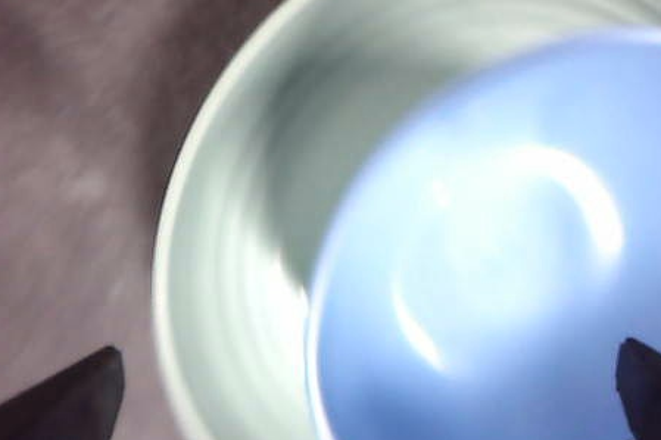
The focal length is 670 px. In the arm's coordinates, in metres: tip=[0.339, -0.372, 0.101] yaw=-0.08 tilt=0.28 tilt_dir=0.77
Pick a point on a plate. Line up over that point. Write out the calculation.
Plate: at (259, 230)
Where the gripper would land: (344, 293)
Error right in the image ~ -0.020 m
Error up in the image ~ 0.013 m
Image right, in the arm's axes = (cos(yaw), sin(yaw)) = (cos(-0.08), sin(-0.08)) = (0.997, -0.080)
Image up, in the arm's axes = (-sin(yaw), cos(yaw)) = (0.080, 0.997)
Move = error right * image right + error up * image up = -0.020 * (0.997, -0.080) + 0.013 * (0.080, 0.997) = (-0.019, 0.015) m
Target = tip + move = (0.339, -0.372) + (-0.019, 0.015) = (0.320, -0.357) m
Length of the move = sqrt((-0.019)**2 + 0.015**2) = 0.024 m
Already lined up (within 0.02 m)? 0.024 >= 0.02, so no
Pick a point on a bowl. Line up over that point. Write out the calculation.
Bowl: at (554, 318)
Where the gripper would land: (344, 293)
Error right in the image ~ 0.070 m
Error up in the image ~ -0.020 m
Image right, in the arm's axes = (cos(yaw), sin(yaw)) = (cos(-0.08), sin(-0.08)) = (0.997, -0.080)
Image up, in the arm's axes = (-sin(yaw), cos(yaw)) = (0.080, 0.997)
Move = error right * image right + error up * image up = 0.070 * (0.997, -0.080) + (-0.020) * (0.080, 0.997) = (0.068, -0.026) m
Target = tip + move = (0.339, -0.372) + (0.068, -0.026) = (0.407, -0.398) m
Length of the move = sqrt(0.068**2 + (-0.026)**2) = 0.073 m
Already lined up (within 0.02 m)? 0.073 >= 0.02, so no
